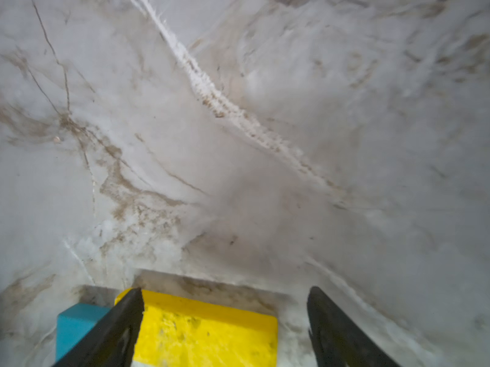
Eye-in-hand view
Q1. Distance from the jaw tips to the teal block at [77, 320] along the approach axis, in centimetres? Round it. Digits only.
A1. 1

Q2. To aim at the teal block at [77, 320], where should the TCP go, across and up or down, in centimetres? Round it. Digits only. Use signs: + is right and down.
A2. (-9, +3)

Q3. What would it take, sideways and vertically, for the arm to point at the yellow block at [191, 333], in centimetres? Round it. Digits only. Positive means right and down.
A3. (-2, +2)

